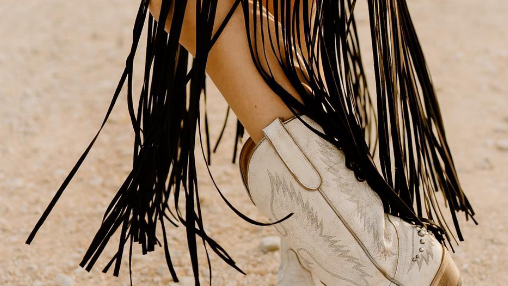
[request] If you stretched a string from the black fringe skirt located at [286, 34] straight to the distressed white leather boot located at [353, 259], how long would it be?
A) 1.0 ft B) 0.5 ft C) 0.2 ft D) 0.1 ft
[reply] A) 1.0 ft
[request] What size is the boot pull strap along its longest edge?
A) 0.2 ft B) 0.3 ft
[reply] B) 0.3 ft
[request] Tell me the distance between the camera and the distressed white leather boot located at [353, 259].
A) 5.3 ft B) 2.5 ft C) 11.4 ft D) 1.2 ft
[reply] A) 5.3 ft
